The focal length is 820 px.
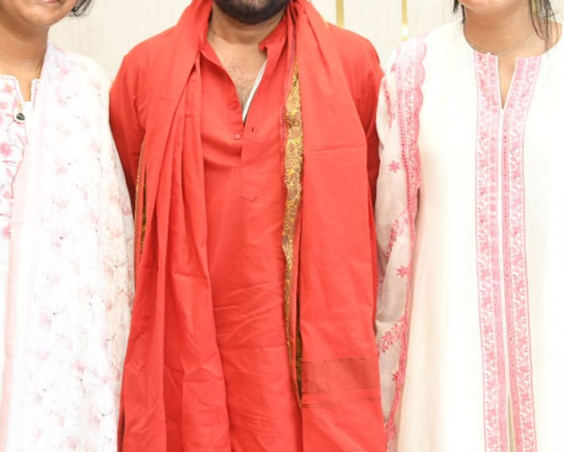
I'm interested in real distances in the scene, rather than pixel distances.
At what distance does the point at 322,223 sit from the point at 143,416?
23.8 inches

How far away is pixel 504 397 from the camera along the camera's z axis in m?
1.82

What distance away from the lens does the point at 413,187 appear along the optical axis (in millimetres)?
1874

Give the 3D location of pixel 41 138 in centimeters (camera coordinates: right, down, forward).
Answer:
(-54, -20, 184)

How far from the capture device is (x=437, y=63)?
6.19 feet

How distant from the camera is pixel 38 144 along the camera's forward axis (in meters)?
1.83

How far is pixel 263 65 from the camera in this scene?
202cm

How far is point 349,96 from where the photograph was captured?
1.94 metres

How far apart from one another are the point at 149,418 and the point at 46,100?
2.53ft

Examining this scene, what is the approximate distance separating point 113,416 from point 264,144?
718 millimetres

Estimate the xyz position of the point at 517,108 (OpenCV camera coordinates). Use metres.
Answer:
(0.51, -0.26, 1.78)

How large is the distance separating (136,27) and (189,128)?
997 millimetres

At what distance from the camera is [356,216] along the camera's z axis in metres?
1.91

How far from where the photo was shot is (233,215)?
1.92m

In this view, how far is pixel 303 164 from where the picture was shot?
6.24 ft

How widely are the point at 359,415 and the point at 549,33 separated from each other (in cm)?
97

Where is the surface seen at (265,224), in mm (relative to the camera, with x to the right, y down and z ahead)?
(-39, -4, 1919)

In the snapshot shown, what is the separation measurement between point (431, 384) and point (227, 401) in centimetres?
48
